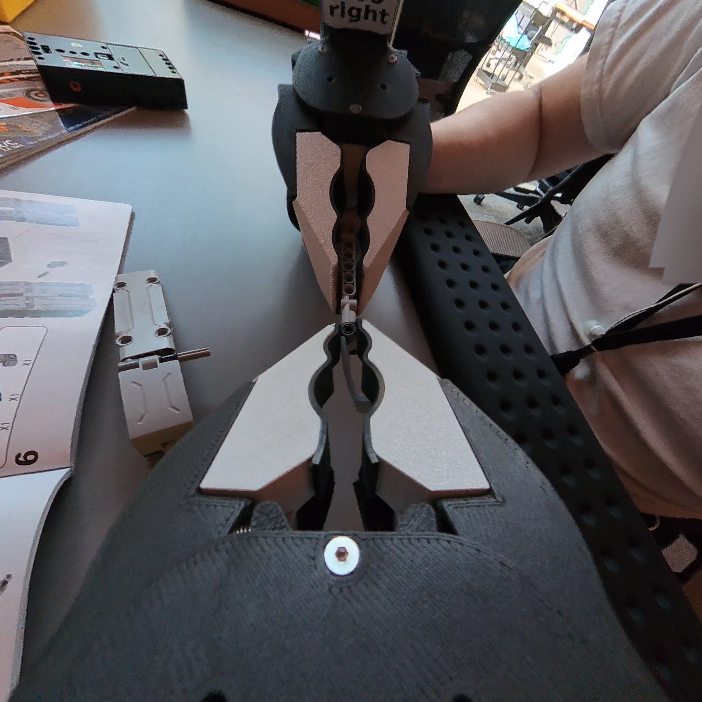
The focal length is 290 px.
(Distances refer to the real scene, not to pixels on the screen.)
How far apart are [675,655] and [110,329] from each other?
1.114 feet

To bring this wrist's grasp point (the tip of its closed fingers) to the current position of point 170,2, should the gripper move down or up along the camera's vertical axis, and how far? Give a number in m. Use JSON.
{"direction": "up", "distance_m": 0.488}

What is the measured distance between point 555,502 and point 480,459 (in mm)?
16

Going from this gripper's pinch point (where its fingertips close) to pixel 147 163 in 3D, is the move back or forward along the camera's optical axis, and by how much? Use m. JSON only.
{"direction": "forward", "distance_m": 0.091}

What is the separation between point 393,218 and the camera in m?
0.16

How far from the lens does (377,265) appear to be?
0.523 ft

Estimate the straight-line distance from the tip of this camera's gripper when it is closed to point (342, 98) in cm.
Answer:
12.8

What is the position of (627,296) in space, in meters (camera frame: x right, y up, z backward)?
(0.221, 0.043, -0.235)

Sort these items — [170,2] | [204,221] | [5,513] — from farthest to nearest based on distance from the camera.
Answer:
[170,2]
[204,221]
[5,513]

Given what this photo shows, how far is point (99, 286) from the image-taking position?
17.5 cm

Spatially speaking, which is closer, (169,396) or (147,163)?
(169,396)

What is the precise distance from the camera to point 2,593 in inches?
3.79

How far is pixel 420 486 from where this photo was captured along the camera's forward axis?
6.4 cm

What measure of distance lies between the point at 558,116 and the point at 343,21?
0.822ft

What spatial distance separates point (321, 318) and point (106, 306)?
127 mm

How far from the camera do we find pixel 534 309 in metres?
0.30

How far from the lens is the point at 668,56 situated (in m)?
0.23

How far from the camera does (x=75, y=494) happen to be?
0.417 feet

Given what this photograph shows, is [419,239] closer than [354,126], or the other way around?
[354,126]

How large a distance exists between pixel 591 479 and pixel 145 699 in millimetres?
233

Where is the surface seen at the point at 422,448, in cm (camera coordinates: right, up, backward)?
(1.8, -2.4, -7.3)

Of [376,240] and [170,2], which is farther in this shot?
[170,2]

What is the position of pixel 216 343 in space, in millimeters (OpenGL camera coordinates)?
(-83, 5, -182)

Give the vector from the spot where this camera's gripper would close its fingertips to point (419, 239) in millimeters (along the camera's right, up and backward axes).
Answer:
(62, 86, -111)

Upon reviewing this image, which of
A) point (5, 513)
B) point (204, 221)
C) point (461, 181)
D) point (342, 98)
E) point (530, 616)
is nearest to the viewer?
point (530, 616)

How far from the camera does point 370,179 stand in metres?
0.16

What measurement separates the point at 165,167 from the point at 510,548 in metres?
0.33
